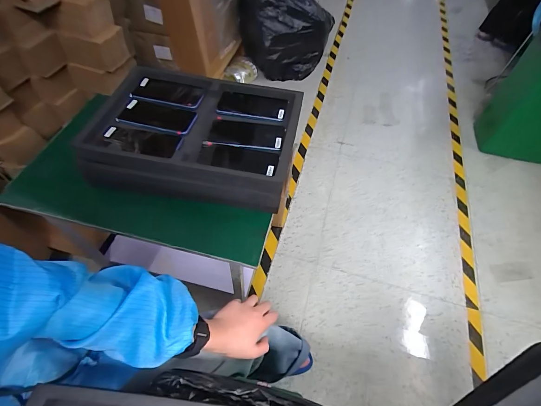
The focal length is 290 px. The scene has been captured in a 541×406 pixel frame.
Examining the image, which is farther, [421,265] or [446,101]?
[446,101]

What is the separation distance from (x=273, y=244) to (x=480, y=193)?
3.122ft

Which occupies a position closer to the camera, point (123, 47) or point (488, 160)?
point (123, 47)

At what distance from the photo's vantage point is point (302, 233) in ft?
3.772

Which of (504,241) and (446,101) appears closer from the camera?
(504,241)

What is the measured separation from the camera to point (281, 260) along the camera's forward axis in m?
1.091

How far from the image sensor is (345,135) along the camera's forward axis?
1.465m

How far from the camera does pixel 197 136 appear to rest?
0.634m

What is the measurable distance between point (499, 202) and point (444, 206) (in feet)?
0.803

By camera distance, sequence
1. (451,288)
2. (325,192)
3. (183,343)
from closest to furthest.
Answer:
(183,343), (451,288), (325,192)

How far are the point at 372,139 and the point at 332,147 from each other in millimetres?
214

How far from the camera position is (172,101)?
0.679m

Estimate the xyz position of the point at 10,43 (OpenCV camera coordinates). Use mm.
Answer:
(-721, -442, 806)

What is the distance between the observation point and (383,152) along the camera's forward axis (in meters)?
1.404

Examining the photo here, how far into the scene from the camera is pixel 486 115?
58.56 inches

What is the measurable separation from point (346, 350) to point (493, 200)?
93.0 cm

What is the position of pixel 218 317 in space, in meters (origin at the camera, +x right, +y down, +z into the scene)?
(-0.085, 0.188, 0.479)

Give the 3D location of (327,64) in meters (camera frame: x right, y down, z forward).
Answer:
(0.343, -0.838, 1.765)

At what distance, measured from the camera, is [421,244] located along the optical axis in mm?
1140

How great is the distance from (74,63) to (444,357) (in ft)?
4.890

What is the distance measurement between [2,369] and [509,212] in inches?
63.21

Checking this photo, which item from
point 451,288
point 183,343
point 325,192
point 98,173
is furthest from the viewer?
point 325,192

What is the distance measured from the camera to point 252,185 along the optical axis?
555 millimetres
